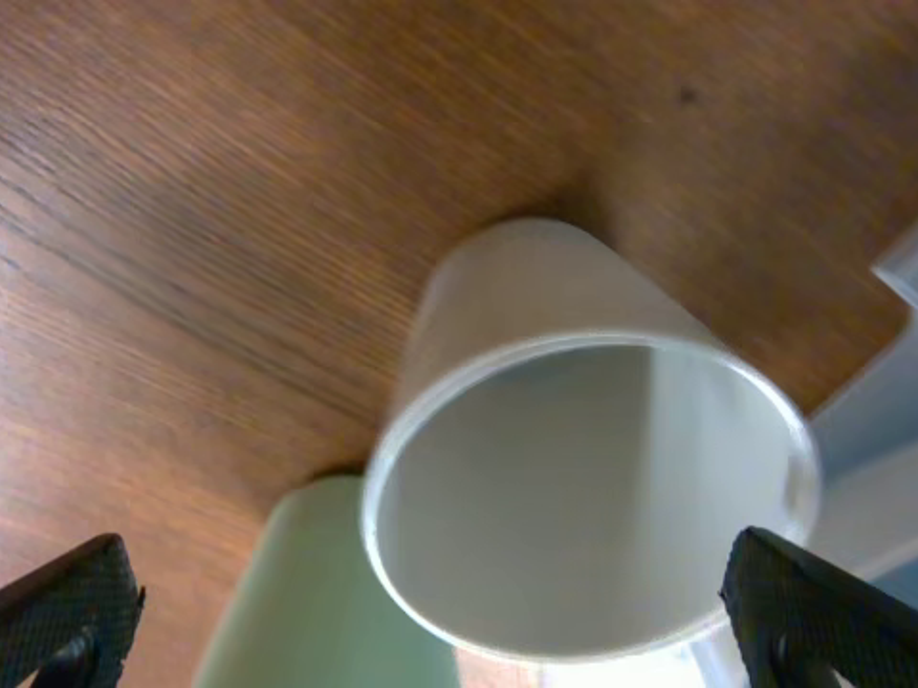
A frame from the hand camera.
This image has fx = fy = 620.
Left/right offset of the green cup with respect to the end effector? Reply in plain English.
=> My estimate is 2.9cm to the left.
how far ahead along the gripper direction is the green cup
Reply in plain English.
=> 3.4cm along the approach axis.
